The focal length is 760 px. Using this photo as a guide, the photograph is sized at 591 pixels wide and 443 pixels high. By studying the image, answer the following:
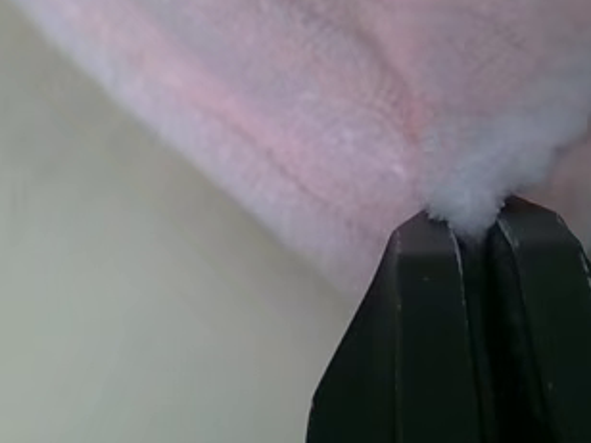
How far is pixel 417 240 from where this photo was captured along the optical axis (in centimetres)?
7.9

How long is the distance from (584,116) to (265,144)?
0.048 m

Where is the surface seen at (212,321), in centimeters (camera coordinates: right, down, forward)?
(-1.3, 1.6, 12.9)

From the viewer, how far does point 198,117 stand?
0.124m

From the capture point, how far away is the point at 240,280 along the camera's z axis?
0.125 meters

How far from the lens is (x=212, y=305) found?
129 mm

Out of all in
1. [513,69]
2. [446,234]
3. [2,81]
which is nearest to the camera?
[446,234]

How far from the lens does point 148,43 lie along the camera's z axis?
129 millimetres

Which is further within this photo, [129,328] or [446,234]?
[129,328]

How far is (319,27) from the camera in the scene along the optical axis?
11.9 cm

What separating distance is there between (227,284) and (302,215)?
0.020 metres

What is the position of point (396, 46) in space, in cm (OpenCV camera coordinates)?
(1.5, -2.7, 11.4)

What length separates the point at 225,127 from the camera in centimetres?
12.2

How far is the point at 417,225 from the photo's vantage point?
0.083 meters

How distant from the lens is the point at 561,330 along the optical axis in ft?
0.209

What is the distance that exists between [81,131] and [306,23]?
46mm

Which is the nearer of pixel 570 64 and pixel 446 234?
pixel 446 234

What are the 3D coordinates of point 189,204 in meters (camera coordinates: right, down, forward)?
(-0.017, -0.003, 0.128)

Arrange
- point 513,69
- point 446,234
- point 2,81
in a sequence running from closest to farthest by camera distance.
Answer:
point 446,234
point 513,69
point 2,81

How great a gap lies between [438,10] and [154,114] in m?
0.049

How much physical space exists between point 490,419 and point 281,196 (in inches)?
2.32

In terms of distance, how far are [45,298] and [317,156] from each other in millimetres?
58

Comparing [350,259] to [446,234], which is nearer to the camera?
[446,234]
